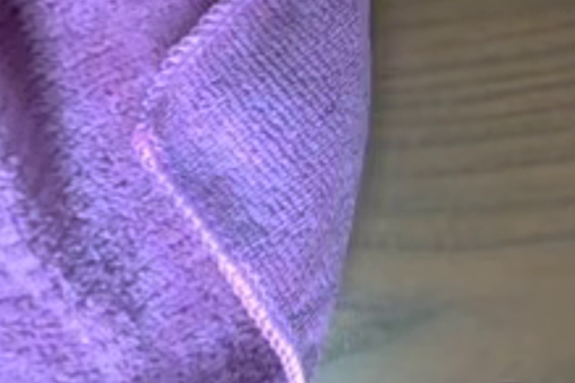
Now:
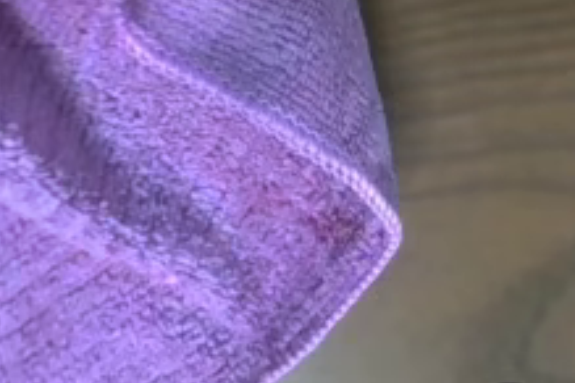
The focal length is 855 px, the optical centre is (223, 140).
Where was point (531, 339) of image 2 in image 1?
out of view
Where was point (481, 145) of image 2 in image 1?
out of view
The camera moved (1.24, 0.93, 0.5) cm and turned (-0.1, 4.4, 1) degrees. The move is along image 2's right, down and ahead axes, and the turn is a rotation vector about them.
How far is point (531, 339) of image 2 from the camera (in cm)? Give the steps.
In image 1: out of view, so can't triangulate
Depth by eye ~ 22.1 cm
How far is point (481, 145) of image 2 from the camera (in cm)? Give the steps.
In image 1: out of view, so can't triangulate
Depth by eye ~ 21.2 cm
